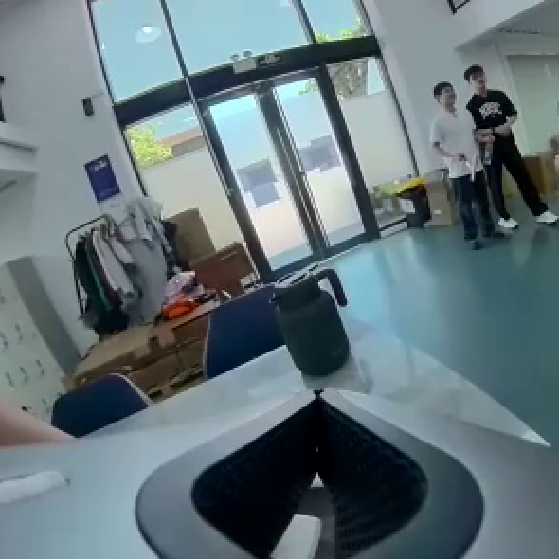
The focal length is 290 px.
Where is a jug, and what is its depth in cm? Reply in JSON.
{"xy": [311, 324], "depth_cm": 53.4}
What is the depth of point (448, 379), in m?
0.436
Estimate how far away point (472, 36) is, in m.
2.953
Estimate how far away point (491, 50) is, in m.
3.357
